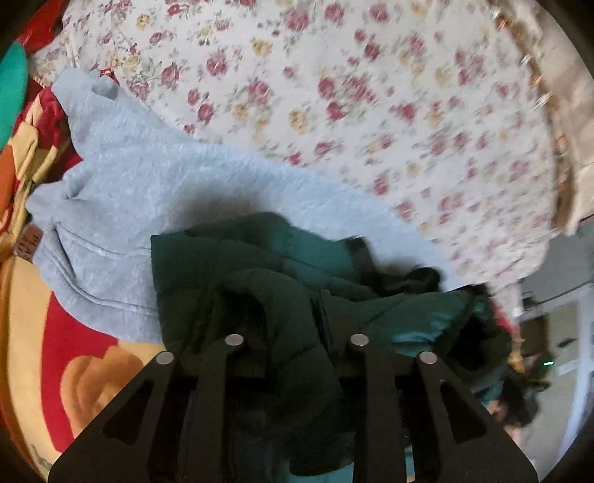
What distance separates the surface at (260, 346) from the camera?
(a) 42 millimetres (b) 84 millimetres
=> (b) 84 millimetres
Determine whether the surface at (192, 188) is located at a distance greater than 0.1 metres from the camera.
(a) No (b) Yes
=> (b) Yes
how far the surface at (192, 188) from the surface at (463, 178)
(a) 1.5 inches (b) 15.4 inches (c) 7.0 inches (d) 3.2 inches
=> (b) 15.4 inches
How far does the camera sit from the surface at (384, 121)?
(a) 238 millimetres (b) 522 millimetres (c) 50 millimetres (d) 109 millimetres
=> (a) 238 millimetres
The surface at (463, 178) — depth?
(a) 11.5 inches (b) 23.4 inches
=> (a) 11.5 inches
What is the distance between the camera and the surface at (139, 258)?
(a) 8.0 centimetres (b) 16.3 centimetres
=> (b) 16.3 centimetres
